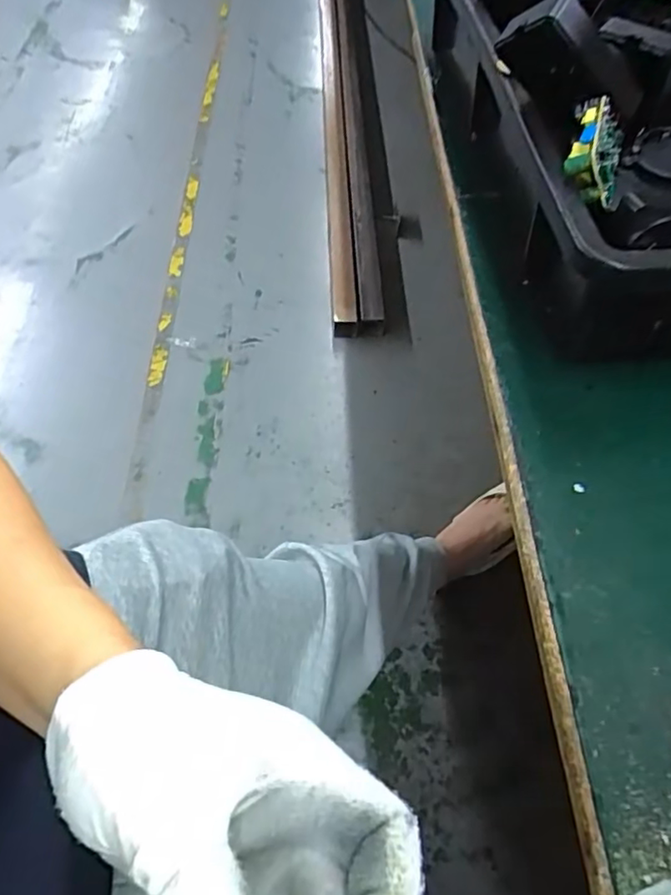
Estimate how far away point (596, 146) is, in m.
0.29
